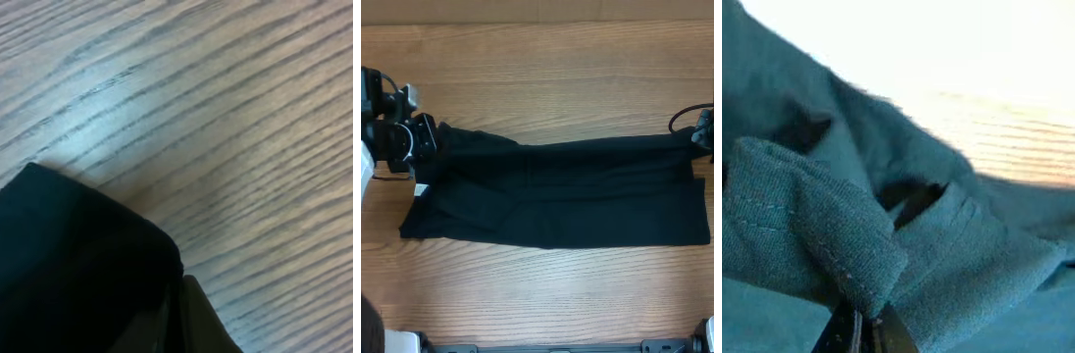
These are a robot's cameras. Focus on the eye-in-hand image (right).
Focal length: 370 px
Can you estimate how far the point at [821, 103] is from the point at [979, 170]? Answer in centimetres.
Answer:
16.5
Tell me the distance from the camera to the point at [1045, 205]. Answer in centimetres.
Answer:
37.7
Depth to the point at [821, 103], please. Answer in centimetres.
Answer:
23.2
